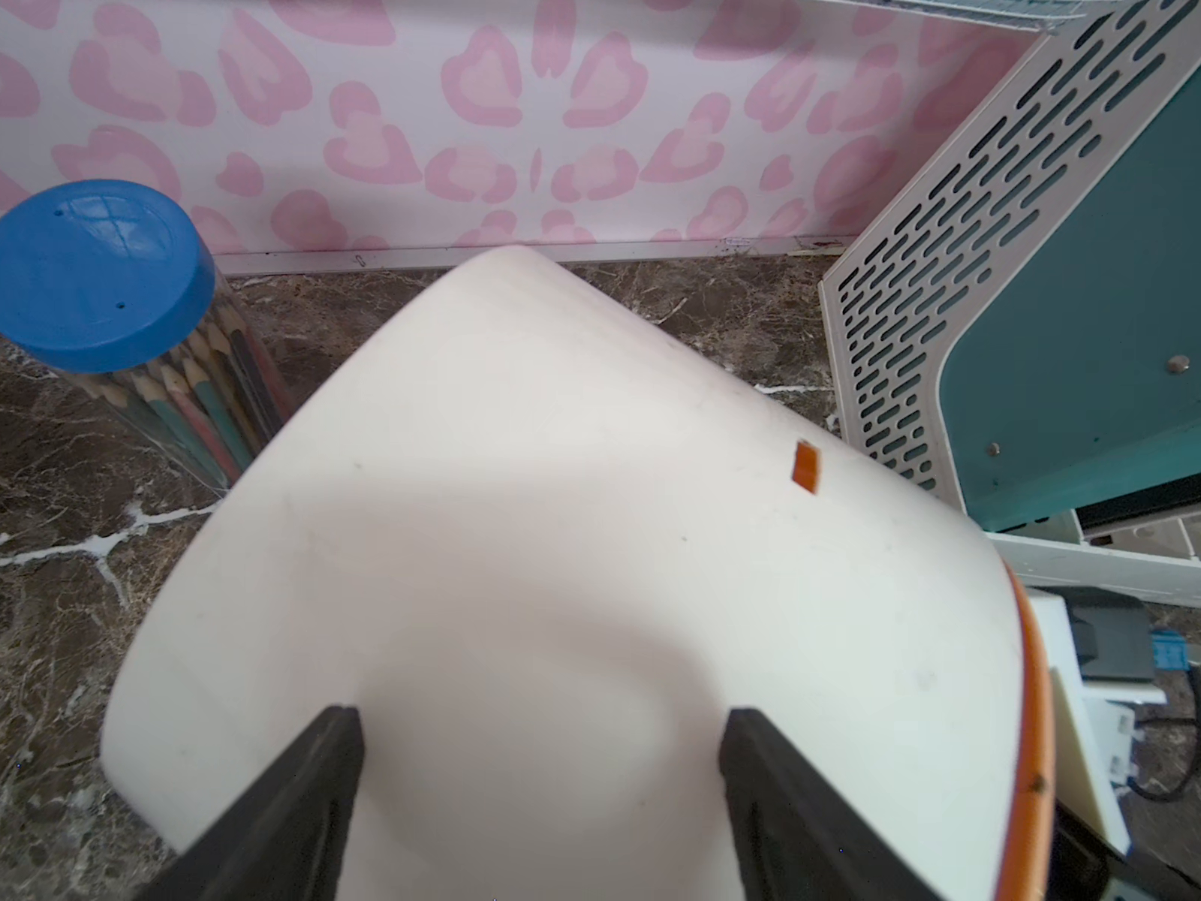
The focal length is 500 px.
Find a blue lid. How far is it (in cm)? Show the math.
Position in the image: (94, 270)
Edges: (43, 191), (140, 364)
Span in pixels = √((140 − 43)² + (364 − 191)²) = 198 px
Real span ≈ 6.7 cm
Distance from the camera = focal length × real span ÷ span in pixels = 500 × 6.7 ÷ 198 = 16.9 cm
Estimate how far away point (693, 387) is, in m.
0.127
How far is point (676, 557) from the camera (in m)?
0.105
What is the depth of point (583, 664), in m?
0.096
